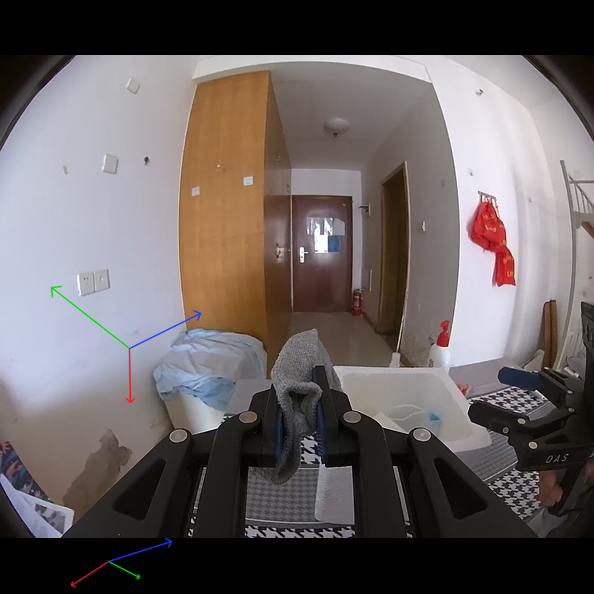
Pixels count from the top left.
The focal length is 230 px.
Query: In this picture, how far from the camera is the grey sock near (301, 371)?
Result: Somewhere near 0.11 meters.
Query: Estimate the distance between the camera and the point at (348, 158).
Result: Estimated at 2.84 meters.
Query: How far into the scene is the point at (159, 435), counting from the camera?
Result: It's roughly 1.00 meters from the lens.
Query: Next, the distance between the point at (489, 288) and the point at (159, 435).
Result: The distance is about 2.37 meters.
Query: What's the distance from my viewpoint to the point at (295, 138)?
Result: The camera is 2.25 meters from the point at (295, 138).
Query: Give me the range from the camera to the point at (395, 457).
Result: I'd estimate 0.06 meters.
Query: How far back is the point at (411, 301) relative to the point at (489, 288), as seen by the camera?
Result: Just about 0.75 meters.
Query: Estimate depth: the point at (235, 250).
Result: Looks like 1.33 meters.
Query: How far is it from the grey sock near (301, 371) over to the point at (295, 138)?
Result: Approximately 3.07 meters.
